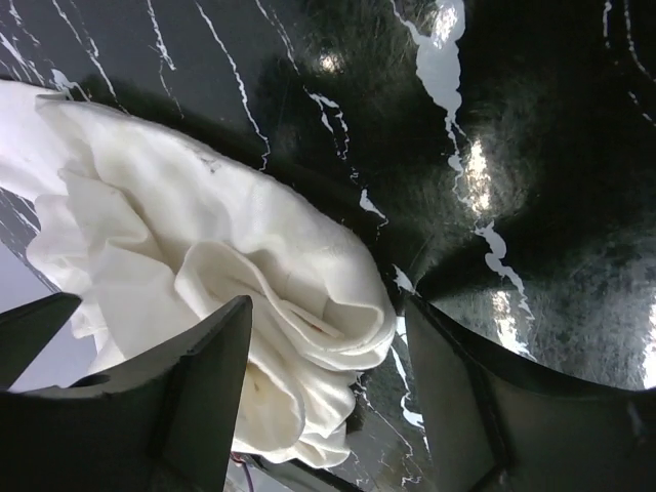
Say the depth of the point at (316, 95).
A: 2.5 cm
B: 4.2 cm
C: 7.0 cm
D: 11.7 cm
D
Say the depth of the point at (451, 119).
A: 9.9 cm
B: 5.1 cm
A
Say the depth of the point at (76, 298).
A: 21.9 cm
B: 12.5 cm
C: 38.4 cm
A
Say the depth of the point at (87, 109).
A: 3.6 cm
B: 7.8 cm
C: 17.2 cm
C
Say the depth of the point at (368, 451).
A: 29.4 cm
B: 14.9 cm
A
Say the depth of the point at (632, 186).
A: 8.6 cm
B: 17.8 cm
A
What is the depth value of the point at (281, 152)?
A: 14.1 cm
B: 7.4 cm
A
